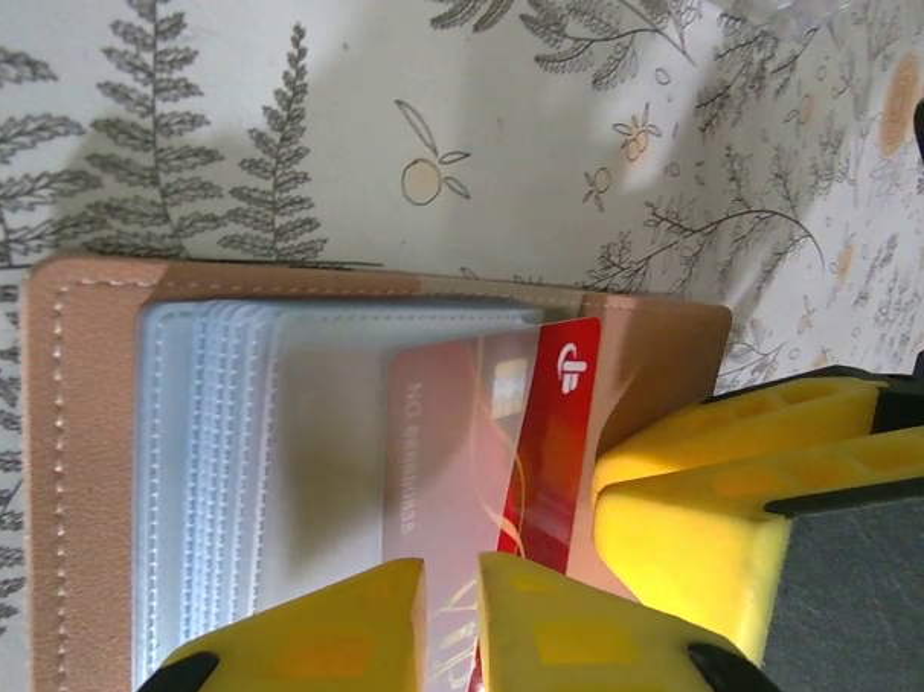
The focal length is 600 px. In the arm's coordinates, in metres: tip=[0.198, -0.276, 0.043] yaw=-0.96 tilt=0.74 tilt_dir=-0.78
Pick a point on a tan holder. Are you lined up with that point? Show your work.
Tan holder: pixel (87, 503)
Going straight down, the gripper lands at: (404, 549)
Offset right in the image ~ -0.043 m
Offset up in the image ~ 0.021 m
Image right, in the arm's axes = (cos(yaw), sin(yaw)) = (cos(-0.96), sin(-0.96)) = (0.574, -0.819)
Image up, in the arm's axes = (-sin(yaw), cos(yaw)) = (0.819, 0.574)
Move = offset right * image right + offset up * image up = -0.043 * (0.574, -0.819) + 0.021 * (0.819, 0.574) = (-0.007, 0.047) m
Target = tip + move = (0.198, -0.276) + (-0.007, 0.047) = (0.191, -0.229) m
Distance to move = sqrt((-0.007)**2 + 0.047**2) = 0.048 m
Lined up (within 0.02 m)? 0.048 >= 0.02, so no
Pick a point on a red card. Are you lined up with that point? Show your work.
Red card: pixel (558, 442)
Going straight down, the gripper lands at: (404, 549)
Offset right in the image ~ 0.040 m
Offset up in the image ~ 0.007 m
Image right, in the arm's axes = (cos(yaw), sin(yaw)) = (cos(-0.96), sin(-0.96)) = (0.574, -0.819)
Image up, in the arm's axes = (-sin(yaw), cos(yaw)) = (0.819, 0.574)
Move = offset right * image right + offset up * image up = 0.040 * (0.574, -0.819) + 0.007 * (0.819, 0.574) = (0.029, -0.029) m
Target = tip + move = (0.198, -0.276) + (0.029, -0.029) = (0.227, -0.305) m
Distance to move = sqrt(0.029**2 + (-0.029)**2) = 0.041 m
Lined up (within 0.02 m)? 0.041 >= 0.02, so no
